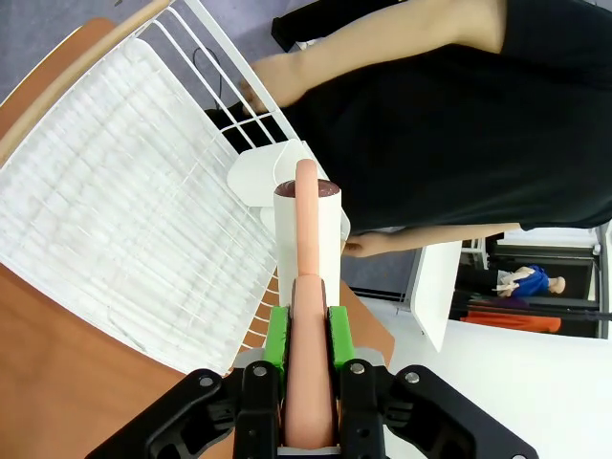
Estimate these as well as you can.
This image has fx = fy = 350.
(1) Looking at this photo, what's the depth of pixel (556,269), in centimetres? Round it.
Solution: Approximately 413 centimetres.
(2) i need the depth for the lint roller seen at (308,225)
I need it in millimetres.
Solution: It's 150 millimetres away.
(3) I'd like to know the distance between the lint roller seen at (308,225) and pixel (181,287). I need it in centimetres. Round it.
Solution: Around 36 centimetres, point to point.
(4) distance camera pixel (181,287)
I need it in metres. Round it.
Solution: 0.45 metres from the camera.
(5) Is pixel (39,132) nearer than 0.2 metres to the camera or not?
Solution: No
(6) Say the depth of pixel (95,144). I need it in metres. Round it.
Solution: Its depth is about 0.35 metres.
